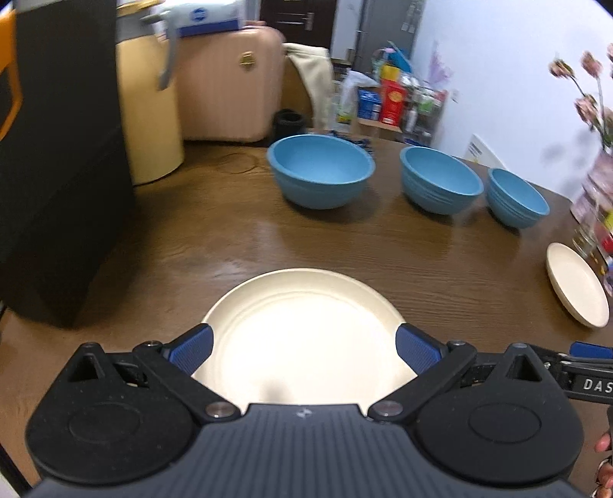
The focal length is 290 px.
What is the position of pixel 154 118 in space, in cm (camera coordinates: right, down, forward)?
(-24.0, -21.6, 36.7)

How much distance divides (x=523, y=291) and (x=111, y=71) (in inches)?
26.05

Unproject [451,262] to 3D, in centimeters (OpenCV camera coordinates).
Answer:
(20.9, 1.0, 37.9)

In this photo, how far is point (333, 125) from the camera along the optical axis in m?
2.636

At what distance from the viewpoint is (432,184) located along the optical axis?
383mm

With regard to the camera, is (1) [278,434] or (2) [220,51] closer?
(1) [278,434]

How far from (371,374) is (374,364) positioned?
0.46 inches

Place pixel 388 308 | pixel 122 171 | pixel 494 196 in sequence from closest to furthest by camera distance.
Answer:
pixel 388 308 → pixel 122 171 → pixel 494 196

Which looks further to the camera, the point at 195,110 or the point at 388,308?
the point at 195,110

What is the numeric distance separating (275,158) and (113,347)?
327 mm

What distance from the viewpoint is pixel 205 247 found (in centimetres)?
35.0

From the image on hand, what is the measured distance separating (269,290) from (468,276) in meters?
0.280

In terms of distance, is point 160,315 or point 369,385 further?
point 160,315

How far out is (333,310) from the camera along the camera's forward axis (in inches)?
11.70

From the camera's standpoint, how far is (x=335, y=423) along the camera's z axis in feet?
0.179

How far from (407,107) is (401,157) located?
1.749 meters

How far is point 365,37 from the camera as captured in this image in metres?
2.248

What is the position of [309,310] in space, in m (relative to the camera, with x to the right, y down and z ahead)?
(0.003, 0.057, 0.294)

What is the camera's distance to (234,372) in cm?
24.2

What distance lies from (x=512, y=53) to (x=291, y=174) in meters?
1.517

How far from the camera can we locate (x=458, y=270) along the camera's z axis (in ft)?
1.214

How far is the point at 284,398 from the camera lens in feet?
0.755

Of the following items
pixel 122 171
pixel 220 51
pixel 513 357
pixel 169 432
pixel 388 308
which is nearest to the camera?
pixel 169 432
